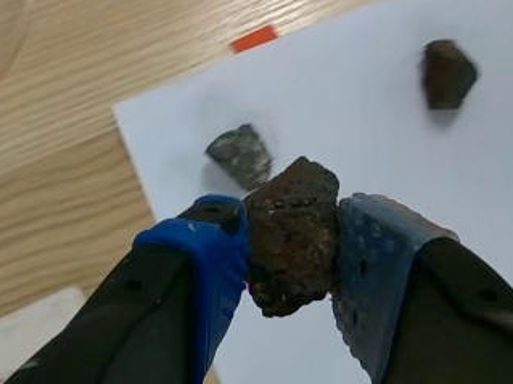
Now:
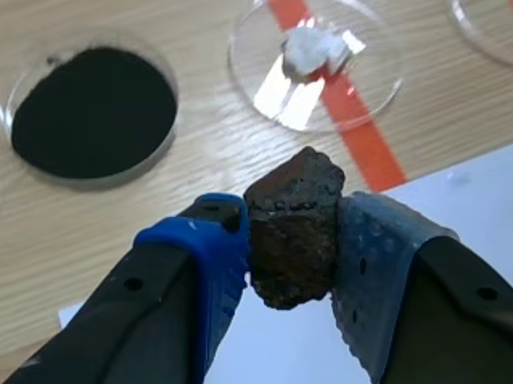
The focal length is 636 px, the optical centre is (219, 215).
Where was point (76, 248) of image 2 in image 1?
[126, 38]
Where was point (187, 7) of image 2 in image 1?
out of view
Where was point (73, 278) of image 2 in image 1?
[125, 71]
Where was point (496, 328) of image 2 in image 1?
on the gripper
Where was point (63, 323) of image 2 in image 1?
[119, 118]
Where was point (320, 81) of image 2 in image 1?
out of view
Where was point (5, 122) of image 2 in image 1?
out of view
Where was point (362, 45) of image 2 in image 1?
out of view
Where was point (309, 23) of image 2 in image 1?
out of view
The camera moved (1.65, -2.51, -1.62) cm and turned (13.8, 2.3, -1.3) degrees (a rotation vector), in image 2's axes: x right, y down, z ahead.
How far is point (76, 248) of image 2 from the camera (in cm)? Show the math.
Match in image 1: (126, 38)
Lens distortion: small
With the camera's turn undone = (126, 38) rotated by (-13.8, -2.3, 1.3) degrees = (106, 193)
Disparity in y = 193 − 248 = -55 px
Pixels from centre = 193 − 215 = -22 px
Depth = (focal length × move down − pixels from centre × move ahead) ÷ disparity = (636 × (-2.51) − (-22) × (-1.62)) ÷ (-55) = (-1596.36 − 35.64) ÷ (-55) = -1632 ÷ (-55) = 29.7 cm
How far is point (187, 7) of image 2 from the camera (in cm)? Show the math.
Match in image 1: out of view, so can't triangulate
Depth by eye ≈ 34.5 cm
